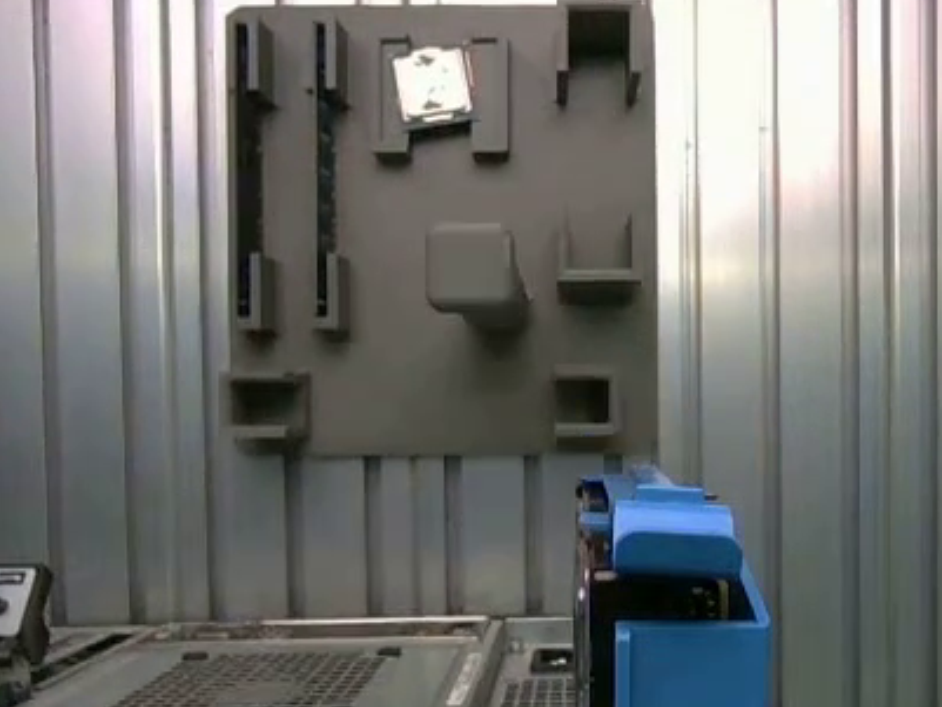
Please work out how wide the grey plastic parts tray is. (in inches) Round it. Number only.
8
